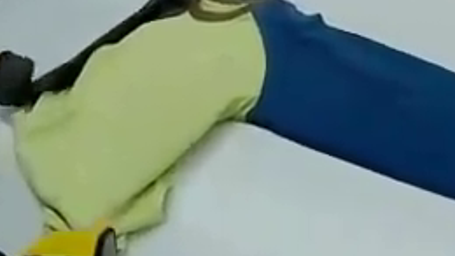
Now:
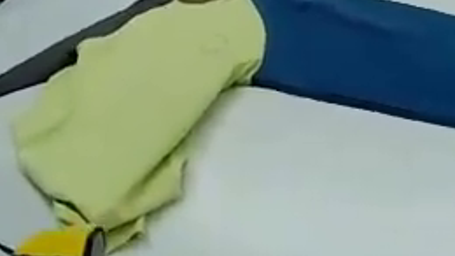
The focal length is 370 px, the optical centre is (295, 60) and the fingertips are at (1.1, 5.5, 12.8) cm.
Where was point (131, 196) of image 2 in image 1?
[117, 213]
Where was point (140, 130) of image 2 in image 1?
[134, 149]
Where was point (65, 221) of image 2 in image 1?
[52, 228]
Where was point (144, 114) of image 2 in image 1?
[139, 133]
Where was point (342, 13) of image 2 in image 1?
[341, 54]
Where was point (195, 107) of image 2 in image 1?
[187, 135]
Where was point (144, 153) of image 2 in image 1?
[134, 172]
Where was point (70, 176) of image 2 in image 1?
[62, 183]
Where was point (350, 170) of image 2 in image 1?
[329, 222]
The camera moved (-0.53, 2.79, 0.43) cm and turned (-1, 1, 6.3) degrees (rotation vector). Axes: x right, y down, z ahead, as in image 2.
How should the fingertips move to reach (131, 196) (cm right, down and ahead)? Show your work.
Match in image 1: (117, 213)
Lens distortion: too large to triangulate
Depth: about 21.9 cm
Right of the camera: about -11.0 cm
Down from the camera: about 9.1 cm
From the fingertips = (right, down, depth) - fingertips = (-11.0, 9.1, 21.9) - (1.1, 5.5, 12.8) = (-12.1, 3.6, 9.1) cm
Between the fingers? no
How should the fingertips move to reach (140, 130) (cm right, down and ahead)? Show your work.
Match in image 1: (134, 149)
Lens distortion: too large to triangulate
Depth: about 28.3 cm
Right of the camera: about -12.8 cm
Down from the camera: about 5.8 cm
From the fingertips = (right, down, depth) - fingertips = (-12.8, 5.8, 28.3) - (1.1, 5.5, 12.8) = (-13.9, 0.3, 15.5) cm
Between the fingers? no
